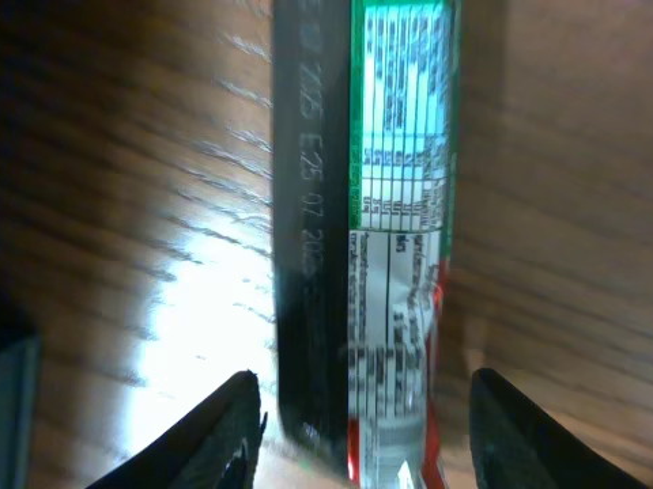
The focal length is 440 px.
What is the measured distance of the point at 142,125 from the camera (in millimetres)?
95

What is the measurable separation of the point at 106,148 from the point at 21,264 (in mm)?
37

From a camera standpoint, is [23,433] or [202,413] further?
[23,433]

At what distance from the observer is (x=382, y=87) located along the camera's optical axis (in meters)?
0.065

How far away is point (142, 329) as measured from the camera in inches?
4.30

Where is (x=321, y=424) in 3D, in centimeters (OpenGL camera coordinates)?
(-0.1, -3.4, -8.4)

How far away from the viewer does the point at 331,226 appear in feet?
0.244

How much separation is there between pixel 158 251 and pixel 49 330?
1.46 inches

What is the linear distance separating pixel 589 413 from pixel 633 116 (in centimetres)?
6.8

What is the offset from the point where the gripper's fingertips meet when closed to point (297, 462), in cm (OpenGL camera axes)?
(-1.4, -2.2, -2.0)

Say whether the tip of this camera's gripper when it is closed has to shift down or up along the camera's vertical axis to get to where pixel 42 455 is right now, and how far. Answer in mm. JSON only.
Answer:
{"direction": "down", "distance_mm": 23}

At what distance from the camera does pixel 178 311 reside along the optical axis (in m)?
0.107

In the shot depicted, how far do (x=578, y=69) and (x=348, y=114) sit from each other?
0.157 feet

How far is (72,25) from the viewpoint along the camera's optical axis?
92mm

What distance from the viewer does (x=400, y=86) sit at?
64 mm

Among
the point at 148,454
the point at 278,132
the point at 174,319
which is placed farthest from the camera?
the point at 174,319

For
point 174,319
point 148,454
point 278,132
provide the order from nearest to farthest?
point 148,454 → point 278,132 → point 174,319

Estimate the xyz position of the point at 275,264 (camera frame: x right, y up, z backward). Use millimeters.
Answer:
(-10, -4, -91)

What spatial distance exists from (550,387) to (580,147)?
5.5 cm

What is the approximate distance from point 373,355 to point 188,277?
0.049 meters

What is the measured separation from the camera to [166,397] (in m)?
0.114

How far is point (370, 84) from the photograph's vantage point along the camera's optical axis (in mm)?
65

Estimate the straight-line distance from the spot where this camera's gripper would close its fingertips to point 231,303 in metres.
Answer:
0.037

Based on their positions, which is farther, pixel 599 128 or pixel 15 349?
pixel 15 349

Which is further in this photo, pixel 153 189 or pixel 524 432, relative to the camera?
pixel 153 189

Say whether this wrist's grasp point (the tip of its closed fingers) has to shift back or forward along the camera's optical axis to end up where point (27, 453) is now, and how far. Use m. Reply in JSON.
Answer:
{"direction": "forward", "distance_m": 0.029}

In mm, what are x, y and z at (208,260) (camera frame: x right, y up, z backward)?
(-26, -4, -102)
